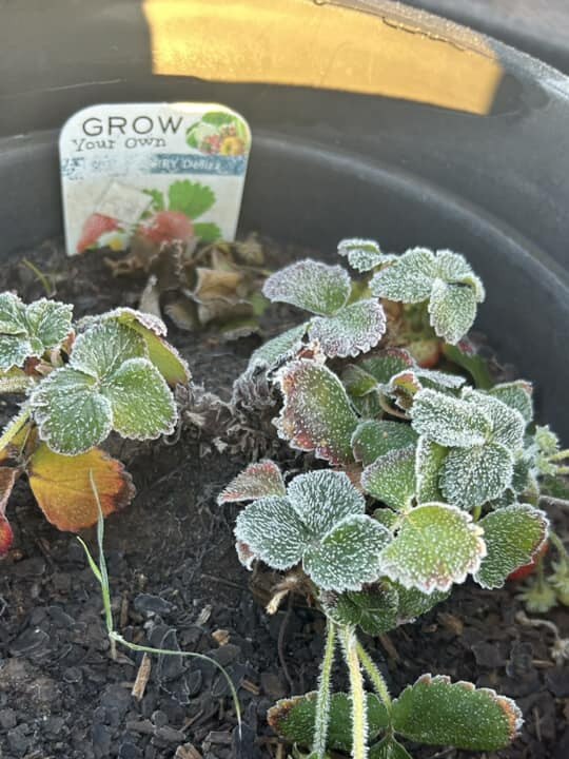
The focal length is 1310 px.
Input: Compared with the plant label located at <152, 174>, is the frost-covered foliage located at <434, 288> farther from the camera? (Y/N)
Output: N.
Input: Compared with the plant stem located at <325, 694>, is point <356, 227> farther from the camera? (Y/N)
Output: Y.
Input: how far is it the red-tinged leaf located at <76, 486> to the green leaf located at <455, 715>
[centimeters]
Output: Approx. 14.1 centimeters.
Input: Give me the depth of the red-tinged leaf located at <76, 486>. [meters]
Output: Approx. 0.431 meters.
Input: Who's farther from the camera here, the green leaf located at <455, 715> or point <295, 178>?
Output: Point <295, 178>.
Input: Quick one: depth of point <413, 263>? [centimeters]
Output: Approx. 45.6 centimeters.
